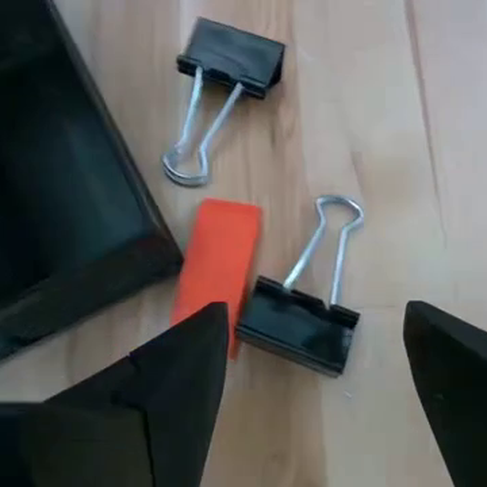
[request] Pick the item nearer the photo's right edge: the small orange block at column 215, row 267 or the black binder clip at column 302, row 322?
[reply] the black binder clip
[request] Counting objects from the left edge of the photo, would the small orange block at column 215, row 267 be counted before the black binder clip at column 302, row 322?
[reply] yes
